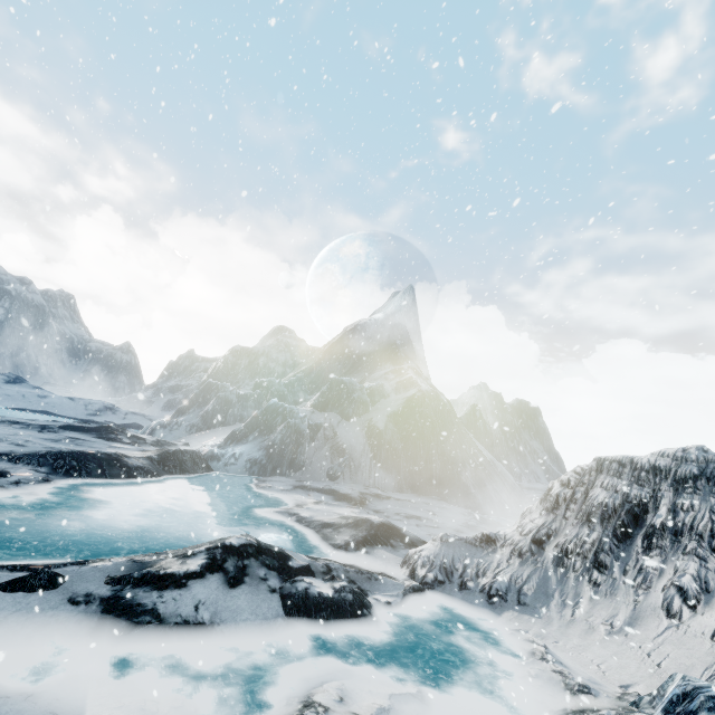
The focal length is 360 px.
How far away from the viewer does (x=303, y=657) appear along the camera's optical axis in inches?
244

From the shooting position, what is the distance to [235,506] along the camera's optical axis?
53.7 feet

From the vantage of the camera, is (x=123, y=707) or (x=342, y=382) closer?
(x=123, y=707)

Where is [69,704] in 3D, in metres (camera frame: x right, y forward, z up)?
(-3.38, 4.20, -4.08)

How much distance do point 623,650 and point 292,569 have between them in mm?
7275

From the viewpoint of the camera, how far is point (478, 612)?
9094 millimetres

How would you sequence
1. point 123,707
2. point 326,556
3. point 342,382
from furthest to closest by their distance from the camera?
point 342,382
point 326,556
point 123,707

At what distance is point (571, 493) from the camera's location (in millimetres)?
11742

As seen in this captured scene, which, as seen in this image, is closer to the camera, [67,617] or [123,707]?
[123,707]

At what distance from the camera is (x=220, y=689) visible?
5.08 m

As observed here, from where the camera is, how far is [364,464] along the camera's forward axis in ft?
99.0

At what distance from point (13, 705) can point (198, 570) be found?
3.24 m

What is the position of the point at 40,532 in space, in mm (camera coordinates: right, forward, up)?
(-8416, 9500, -4646)

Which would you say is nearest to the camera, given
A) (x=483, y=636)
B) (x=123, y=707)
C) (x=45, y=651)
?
(x=123, y=707)

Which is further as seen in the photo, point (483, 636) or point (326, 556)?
point (326, 556)

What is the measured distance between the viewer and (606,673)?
7027 millimetres

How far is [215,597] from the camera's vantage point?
21.9ft

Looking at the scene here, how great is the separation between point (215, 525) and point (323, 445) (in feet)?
62.4

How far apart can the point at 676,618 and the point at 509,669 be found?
13.8 ft

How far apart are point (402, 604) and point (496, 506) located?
25.6 m

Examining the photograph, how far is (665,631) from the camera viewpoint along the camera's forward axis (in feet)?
25.1

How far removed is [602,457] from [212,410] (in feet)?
120

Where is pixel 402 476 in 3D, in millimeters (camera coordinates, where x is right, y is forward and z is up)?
(3840, 30344, -10099)
